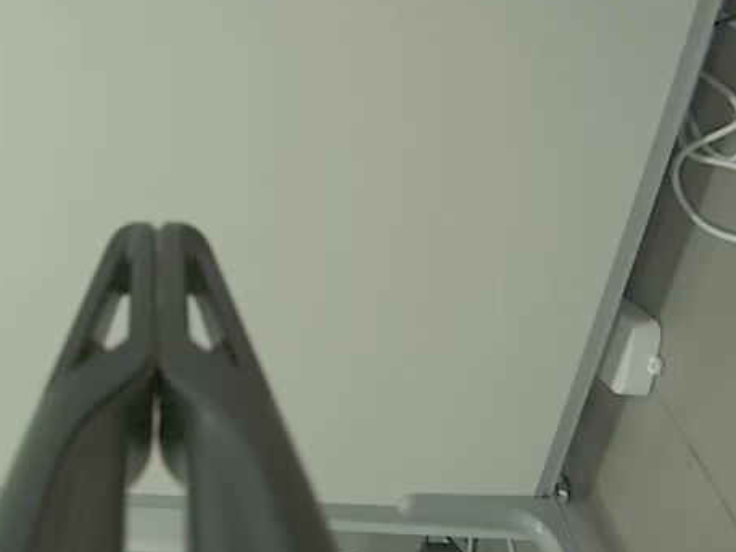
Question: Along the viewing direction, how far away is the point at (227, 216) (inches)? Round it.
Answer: 31 in

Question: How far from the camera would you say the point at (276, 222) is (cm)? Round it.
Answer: 80 cm

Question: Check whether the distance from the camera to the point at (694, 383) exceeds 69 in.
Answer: no

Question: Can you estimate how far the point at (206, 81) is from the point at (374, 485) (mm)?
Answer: 576 mm

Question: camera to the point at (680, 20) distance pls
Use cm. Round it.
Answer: 76 cm

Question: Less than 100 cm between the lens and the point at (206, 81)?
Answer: yes

